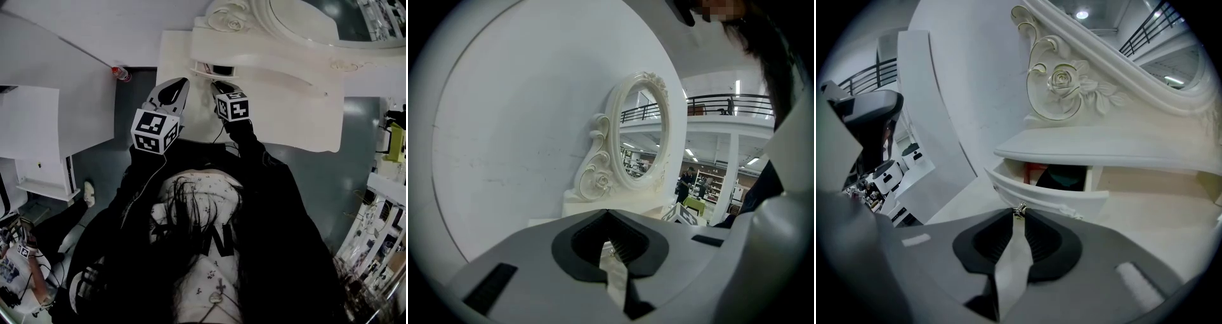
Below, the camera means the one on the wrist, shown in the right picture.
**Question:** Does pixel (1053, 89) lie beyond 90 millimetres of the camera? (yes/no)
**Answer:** Yes

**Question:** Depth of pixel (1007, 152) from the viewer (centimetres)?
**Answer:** 15.6 centimetres

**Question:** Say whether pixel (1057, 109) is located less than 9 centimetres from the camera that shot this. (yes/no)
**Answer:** No

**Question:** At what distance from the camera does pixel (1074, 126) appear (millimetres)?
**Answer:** 187 millimetres

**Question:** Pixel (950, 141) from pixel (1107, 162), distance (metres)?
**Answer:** 0.815 metres

